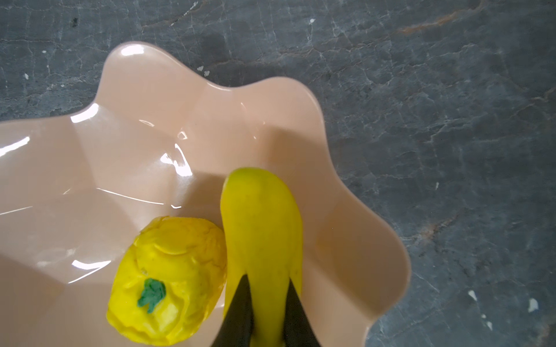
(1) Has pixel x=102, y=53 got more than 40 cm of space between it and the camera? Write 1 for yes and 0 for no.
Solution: 0
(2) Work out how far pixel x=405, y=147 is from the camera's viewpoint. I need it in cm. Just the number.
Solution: 17.0
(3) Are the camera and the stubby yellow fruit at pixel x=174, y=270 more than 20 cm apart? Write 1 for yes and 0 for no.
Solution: 0
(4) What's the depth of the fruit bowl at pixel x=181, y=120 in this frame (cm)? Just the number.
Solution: 13.3
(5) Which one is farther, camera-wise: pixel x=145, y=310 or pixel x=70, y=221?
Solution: pixel x=70, y=221
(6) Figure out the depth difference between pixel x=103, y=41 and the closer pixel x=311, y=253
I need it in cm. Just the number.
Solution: 4.7
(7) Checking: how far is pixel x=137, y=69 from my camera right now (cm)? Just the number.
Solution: 11.4
